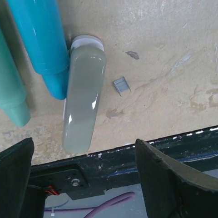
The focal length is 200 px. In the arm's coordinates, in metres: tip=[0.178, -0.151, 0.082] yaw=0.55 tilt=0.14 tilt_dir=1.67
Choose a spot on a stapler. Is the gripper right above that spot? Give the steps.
Stapler: pixel (83, 97)
Where the gripper would land: (83, 116)
Error right in the picture ~ 0.001 m
Error up in the picture ~ 0.018 m
Picture right, in the arm's axes = (cos(yaw), sin(yaw)) = (cos(0.55), sin(0.55)) = (0.853, 0.523)
Picture up, in the arm's axes = (-sin(yaw), cos(yaw)) = (-0.523, 0.853)
Move = error right * picture right + error up * picture up = 0.001 * (0.853, 0.523) + 0.018 * (-0.523, 0.853) = (-0.009, 0.016) m
Goal = tip + move = (0.178, -0.151) + (-0.009, 0.016) = (0.169, -0.135) m
Length of the move = sqrt((-0.009)**2 + 0.016**2) = 0.018 m
Lined up (within 0.02 m)? 0.018 < 0.02, so yes
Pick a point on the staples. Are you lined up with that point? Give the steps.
Staples: pixel (121, 85)
Where the gripper would land: (83, 116)
Error right in the picture ~ 0.041 m
Error up in the picture ~ -0.002 m
Picture right, in the arm's axes = (cos(yaw), sin(yaw)) = (cos(0.55), sin(0.55)) = (0.853, 0.523)
Picture up, in the arm's axes = (-sin(yaw), cos(yaw)) = (-0.523, 0.853)
Move = error right * picture right + error up * picture up = 0.041 * (0.853, 0.523) + (-0.002) * (-0.523, 0.853) = (0.036, 0.020) m
Goal = tip + move = (0.178, -0.151) + (0.036, 0.020) = (0.214, -0.131) m
Length of the move = sqrt(0.036**2 + 0.020**2) = 0.041 m
Lined up (within 0.02 m)? 0.041 >= 0.02, so no
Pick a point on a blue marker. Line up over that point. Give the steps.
Blue marker: pixel (40, 41)
Where the gripper would land: (83, 116)
Error right in the picture ~ -0.028 m
Error up in the picture ~ 0.061 m
Picture right, in the arm's axes = (cos(yaw), sin(yaw)) = (cos(0.55), sin(0.55)) = (0.853, 0.523)
Picture up, in the arm's axes = (-sin(yaw), cos(yaw)) = (-0.523, 0.853)
Move = error right * picture right + error up * picture up = -0.028 * (0.853, 0.523) + 0.061 * (-0.523, 0.853) = (-0.056, 0.037) m
Goal = tip + move = (0.178, -0.151) + (-0.056, 0.037) = (0.122, -0.114) m
Length of the move = sqrt((-0.056)**2 + 0.037**2) = 0.067 m
Lined up to begin with (within 0.02 m)? 0.067 >= 0.02, so no
